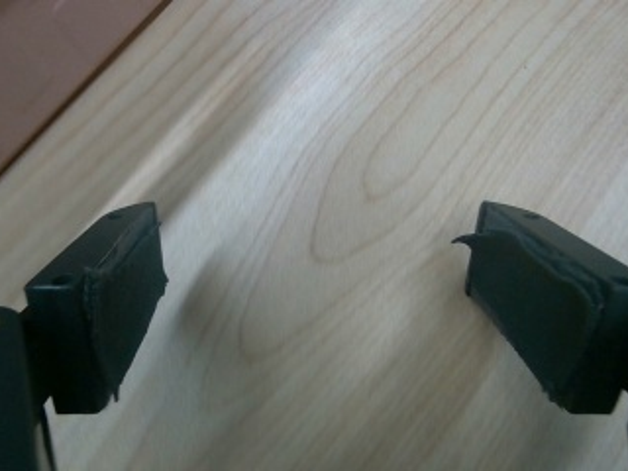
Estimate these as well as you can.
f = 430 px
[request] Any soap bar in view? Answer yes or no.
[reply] No
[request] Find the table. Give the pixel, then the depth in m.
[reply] (379, 118), 0.121m
